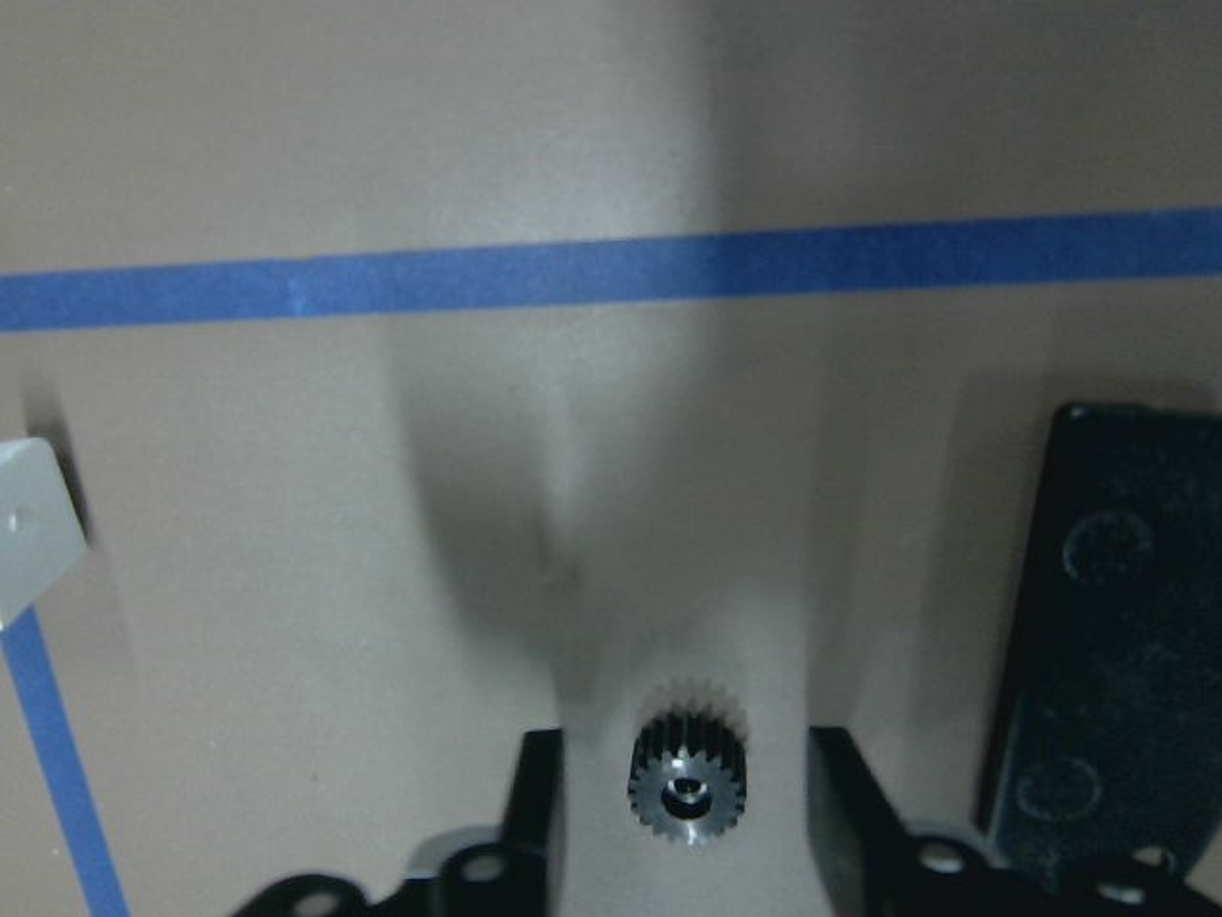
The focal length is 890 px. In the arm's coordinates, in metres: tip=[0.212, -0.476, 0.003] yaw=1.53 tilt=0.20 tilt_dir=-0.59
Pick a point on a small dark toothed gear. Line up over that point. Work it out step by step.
Small dark toothed gear: pixel (690, 759)
Spot straight below the gripper: (684, 778)
Error right in the picture ~ 0.001 m
Error up in the picture ~ 0.004 m
Picture right, in the arm's axes = (cos(yaw), sin(yaw)) = (cos(1.53), sin(1.53)) = (0.041, 0.999)
Picture up, in the arm's axes = (-sin(yaw), cos(yaw)) = (-0.999, 0.041)
Move = error right * picture right + error up * picture up = 0.001 * (0.041, 0.999) + 0.004 * (-0.999, 0.041) = (-0.004, 0.001) m
New position = tip + move = (0.212, -0.476) + (-0.004, 0.001) = (0.208, -0.475) m
Length of the move = sqrt((-0.004)**2 + 0.001**2) = 0.004 m
Lined up before the move (within 0.02 m)? 0.004 < 0.02, so yes
